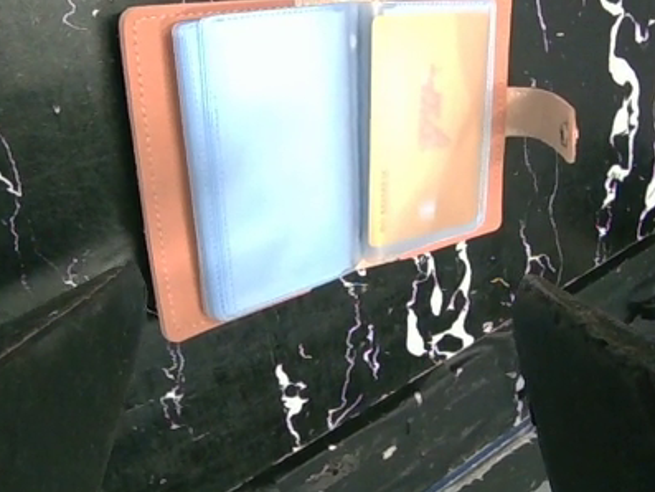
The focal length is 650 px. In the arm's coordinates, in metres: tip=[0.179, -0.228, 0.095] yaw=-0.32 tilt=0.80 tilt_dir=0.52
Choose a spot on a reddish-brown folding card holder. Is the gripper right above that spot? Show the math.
Reddish-brown folding card holder: pixel (150, 167)
Where the gripper would land: (207, 209)
Offset right in the picture: about -0.015 m
Offset up in the picture: about 0.014 m
Picture right, in the arm's axes = (cos(yaw), sin(yaw)) = (cos(-0.32), sin(-0.32)) = (0.949, -0.315)
Picture up, in the arm's axes = (-sin(yaw), cos(yaw)) = (0.315, 0.949)
Move = offset right * picture right + offset up * picture up = -0.015 * (0.949, -0.315) + 0.014 * (0.315, 0.949) = (-0.010, 0.018) m
Goal = tip + move = (0.179, -0.228) + (-0.010, 0.018) = (0.169, -0.210) m
Distance to move = sqrt((-0.010)^2 + 0.018^2) = 0.021 m
Lined up (within 0.02 m)? 0.021 >= 0.02, so no
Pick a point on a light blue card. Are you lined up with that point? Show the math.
Light blue card: pixel (271, 156)
Where the gripper would land: (207, 209)
Offset right in the picture: about 0.023 m
Offset up in the picture: about 0.014 m
Picture right, in the arm's axes = (cos(yaw), sin(yaw)) = (cos(-0.32), sin(-0.32)) = (0.949, -0.315)
Picture up, in the arm's axes = (-sin(yaw), cos(yaw)) = (0.315, 0.949)
Move = offset right * picture right + offset up * picture up = 0.023 * (0.949, -0.315) + 0.014 * (0.315, 0.949) = (0.026, 0.006) m
Goal = tip + move = (0.179, -0.228) + (0.026, 0.006) = (0.205, -0.222) m
Distance to move = sqrt(0.026^2 + 0.006^2) = 0.027 m
Lined up (within 0.02 m)? 0.027 >= 0.02, so no
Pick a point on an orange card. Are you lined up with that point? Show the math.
Orange card: pixel (431, 124)
Where the gripper would land: (207, 209)
Offset right in the picture: about 0.092 m
Offset up in the picture: about 0.017 m
Picture right, in the arm's axes = (cos(yaw), sin(yaw)) = (cos(-0.32), sin(-0.32)) = (0.949, -0.315)
Picture up, in the arm's axes = (-sin(yaw), cos(yaw)) = (0.315, 0.949)
Move = offset right * picture right + offset up * picture up = 0.092 * (0.949, -0.315) + 0.017 * (0.315, 0.949) = (0.093, -0.013) m
Goal = tip + move = (0.179, -0.228) + (0.093, -0.013) = (0.272, -0.241) m
Distance to move = sqrt(0.093^2 + (-0.013)^2) = 0.094 m
Lined up (within 0.02 m)? 0.094 >= 0.02, so no
